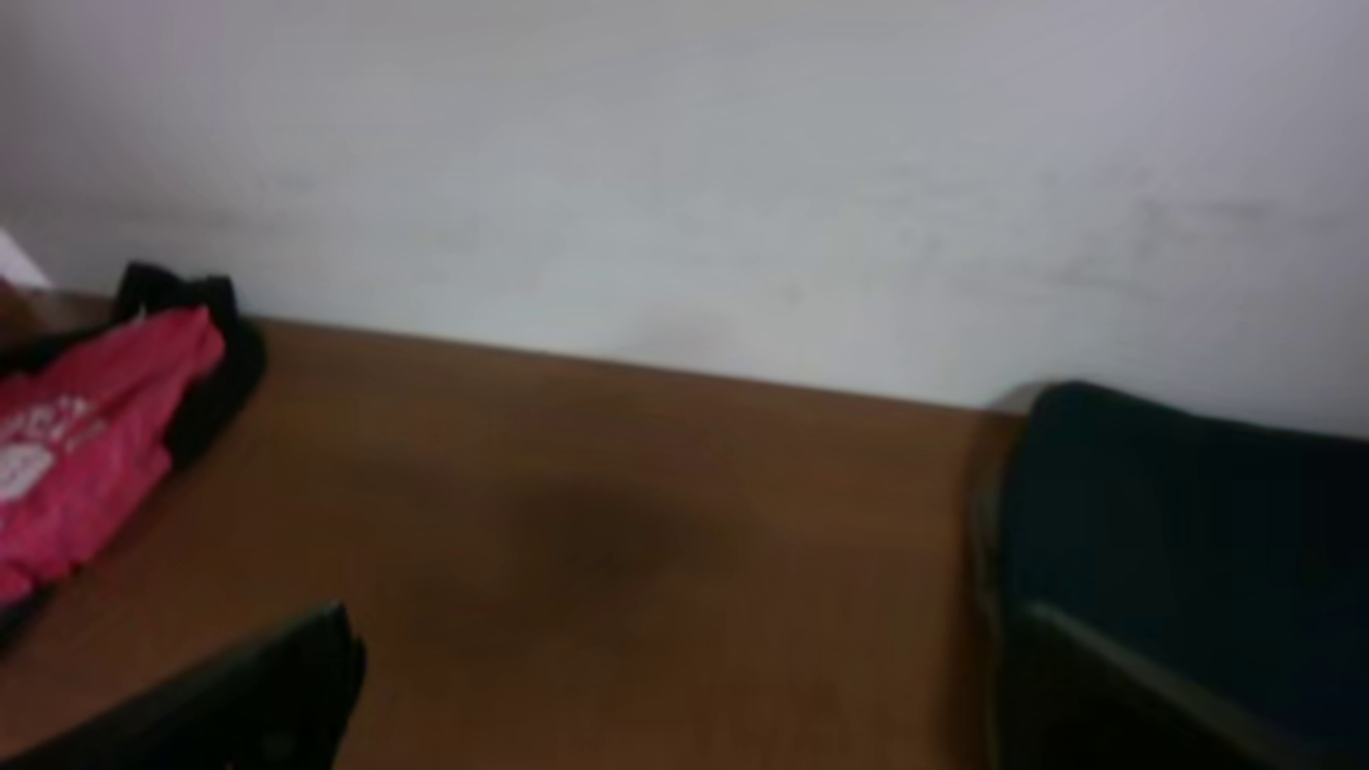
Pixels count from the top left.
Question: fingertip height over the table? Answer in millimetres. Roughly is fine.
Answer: 340 mm.

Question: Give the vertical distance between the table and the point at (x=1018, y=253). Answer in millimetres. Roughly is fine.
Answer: 151 mm.

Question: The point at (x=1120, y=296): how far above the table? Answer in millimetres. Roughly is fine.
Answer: 125 mm.

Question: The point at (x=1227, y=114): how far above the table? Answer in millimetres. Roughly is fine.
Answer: 250 mm.

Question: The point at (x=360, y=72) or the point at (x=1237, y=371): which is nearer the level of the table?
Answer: The point at (x=1237, y=371).

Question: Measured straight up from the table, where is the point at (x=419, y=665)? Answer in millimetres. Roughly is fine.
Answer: 0 mm.

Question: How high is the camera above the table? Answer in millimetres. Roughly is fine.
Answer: 429 mm.

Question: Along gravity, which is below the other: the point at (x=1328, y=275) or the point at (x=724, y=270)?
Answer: The point at (x=724, y=270).

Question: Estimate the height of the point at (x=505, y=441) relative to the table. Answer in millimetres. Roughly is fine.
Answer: 0 mm.

